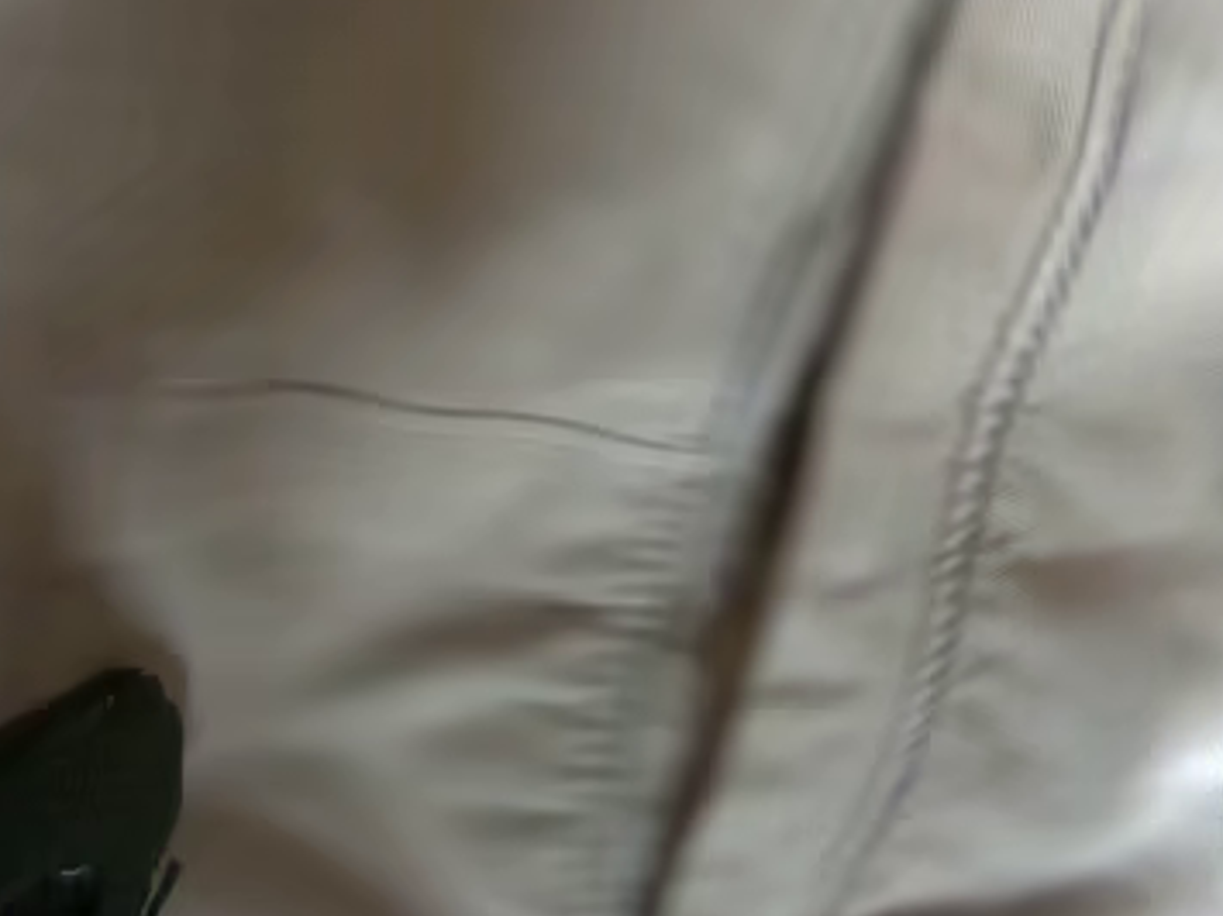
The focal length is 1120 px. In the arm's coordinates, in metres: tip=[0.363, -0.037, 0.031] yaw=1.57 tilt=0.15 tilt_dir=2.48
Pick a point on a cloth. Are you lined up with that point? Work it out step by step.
Cloth: at (1217, 46)
Spot straight below the gripper: (677, 532)
Error right in the picture ≈ 0.057 m
Error up in the picture ≈ 0.054 m
Picture right, in the arm's axes = (cos(yaw), sin(yaw)) = (cos(1.57), sin(1.57)) = (0.001, 1.000)
Picture up, in the arm's axes = (-sin(yaw), cos(yaw)) = (-1.000, 0.001)
Move = error right × picture right + error up × picture up = 0.057 × (0.001, 1.000) + 0.054 × (-1.000, 0.001) = (-0.054, 0.057) m
New position = tip + move = (0.363, -0.037) + (-0.054, 0.057) = (0.309, 0.020) m
Distance to move = √((-0.054)² + 0.057²) = 0.079 m
Lined up (within 0.02 m)? 0.079 ≥ 0.02, so no
